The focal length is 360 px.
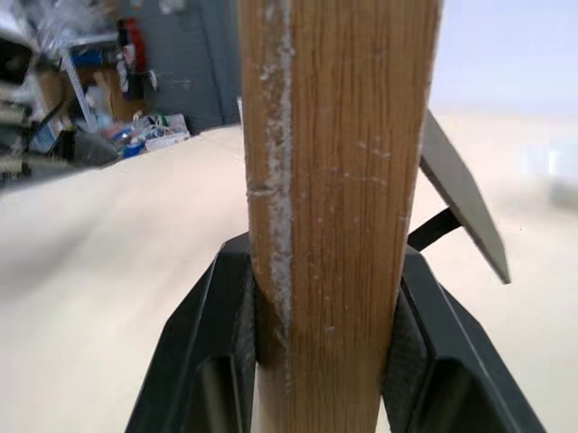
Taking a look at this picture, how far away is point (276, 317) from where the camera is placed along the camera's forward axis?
68mm

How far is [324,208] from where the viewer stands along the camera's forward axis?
6.1 centimetres

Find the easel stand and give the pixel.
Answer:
(461, 193)

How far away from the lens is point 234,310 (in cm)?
6.0

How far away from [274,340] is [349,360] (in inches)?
0.62

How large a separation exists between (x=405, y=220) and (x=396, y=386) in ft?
0.10

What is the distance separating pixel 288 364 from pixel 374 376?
0.060 ft

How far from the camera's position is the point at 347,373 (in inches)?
2.86

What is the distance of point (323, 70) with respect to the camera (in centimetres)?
5.6

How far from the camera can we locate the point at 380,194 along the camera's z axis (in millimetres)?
61

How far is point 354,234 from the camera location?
6.2cm

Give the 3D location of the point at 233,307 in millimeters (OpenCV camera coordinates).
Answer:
(-9, 16, 61)

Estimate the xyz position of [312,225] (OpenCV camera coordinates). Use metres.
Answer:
(0.005, 0.002, 0.062)

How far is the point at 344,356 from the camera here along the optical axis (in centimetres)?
7.1

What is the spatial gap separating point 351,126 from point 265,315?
3.8 cm
